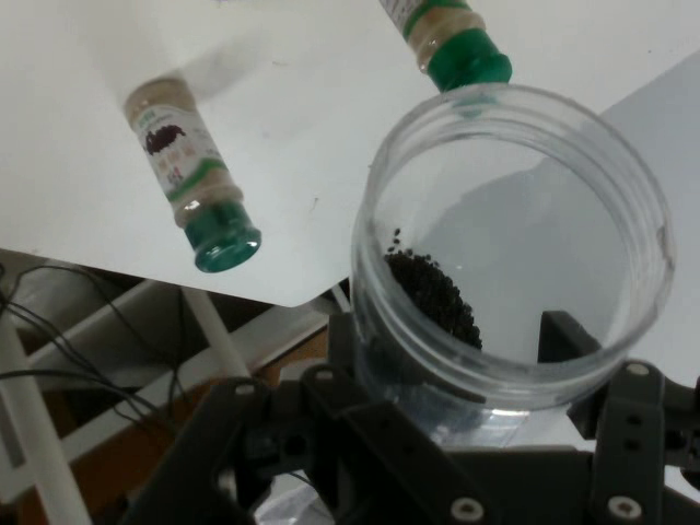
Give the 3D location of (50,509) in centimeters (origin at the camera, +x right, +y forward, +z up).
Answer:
(-32.5, 72.5, -26.9)

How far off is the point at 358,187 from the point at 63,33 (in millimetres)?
345

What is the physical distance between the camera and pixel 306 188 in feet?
1.853

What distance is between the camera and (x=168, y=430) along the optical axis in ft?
4.184

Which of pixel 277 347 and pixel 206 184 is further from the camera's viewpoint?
pixel 277 347

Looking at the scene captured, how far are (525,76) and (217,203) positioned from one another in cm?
36.1

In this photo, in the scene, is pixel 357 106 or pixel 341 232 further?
pixel 341 232

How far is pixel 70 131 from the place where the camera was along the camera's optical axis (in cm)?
35.9

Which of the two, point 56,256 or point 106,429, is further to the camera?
point 106,429

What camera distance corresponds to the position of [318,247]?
706 mm

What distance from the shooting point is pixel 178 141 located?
347mm

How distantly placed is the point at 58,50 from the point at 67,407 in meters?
1.503

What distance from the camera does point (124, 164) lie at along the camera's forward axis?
1.337 ft

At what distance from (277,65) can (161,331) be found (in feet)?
3.937

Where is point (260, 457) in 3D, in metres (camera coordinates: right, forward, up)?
(-0.018, 0.134, -0.040)

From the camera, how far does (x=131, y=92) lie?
1.168 ft

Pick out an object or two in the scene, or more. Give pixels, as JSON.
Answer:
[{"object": "tube", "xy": [515, 241]}]

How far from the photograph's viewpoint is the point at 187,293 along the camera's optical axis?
1277mm
